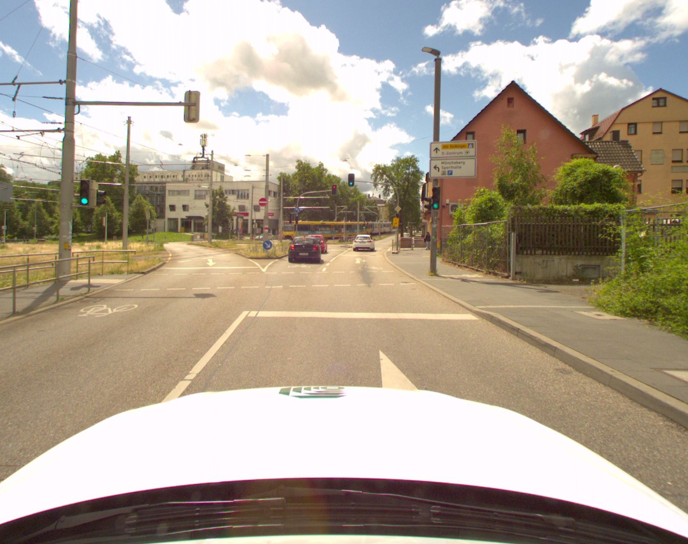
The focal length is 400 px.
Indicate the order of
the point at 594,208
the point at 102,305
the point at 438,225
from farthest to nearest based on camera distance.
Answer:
the point at 438,225, the point at 594,208, the point at 102,305

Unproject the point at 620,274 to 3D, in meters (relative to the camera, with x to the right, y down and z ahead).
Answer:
(5.42, 0.01, 8.57)

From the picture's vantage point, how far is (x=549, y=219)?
1365cm

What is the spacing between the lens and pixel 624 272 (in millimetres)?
8503

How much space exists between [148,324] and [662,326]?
8.29 meters

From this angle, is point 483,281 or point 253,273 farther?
point 253,273

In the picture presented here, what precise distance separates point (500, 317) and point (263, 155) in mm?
21837

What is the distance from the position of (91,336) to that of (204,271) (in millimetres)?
10066

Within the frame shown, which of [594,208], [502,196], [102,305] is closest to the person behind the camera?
[102,305]

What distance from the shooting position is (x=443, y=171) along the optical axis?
1468 cm

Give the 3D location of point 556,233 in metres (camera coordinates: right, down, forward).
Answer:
(6.79, -1.30, 13.66)

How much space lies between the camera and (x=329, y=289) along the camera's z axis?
11.2m

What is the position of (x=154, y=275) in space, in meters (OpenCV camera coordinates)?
(-6.99, 0.13, 14.18)

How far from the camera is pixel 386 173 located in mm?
59047

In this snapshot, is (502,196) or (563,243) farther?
(502,196)

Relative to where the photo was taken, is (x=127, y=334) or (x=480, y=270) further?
(x=480, y=270)

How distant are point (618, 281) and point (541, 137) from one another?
2105 cm

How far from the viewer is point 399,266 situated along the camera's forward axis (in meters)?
19.1

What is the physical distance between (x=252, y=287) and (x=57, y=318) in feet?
17.0

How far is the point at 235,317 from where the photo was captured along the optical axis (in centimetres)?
723

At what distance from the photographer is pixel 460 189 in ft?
87.7

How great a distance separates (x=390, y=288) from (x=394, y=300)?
1.91 meters

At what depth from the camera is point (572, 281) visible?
13498 millimetres
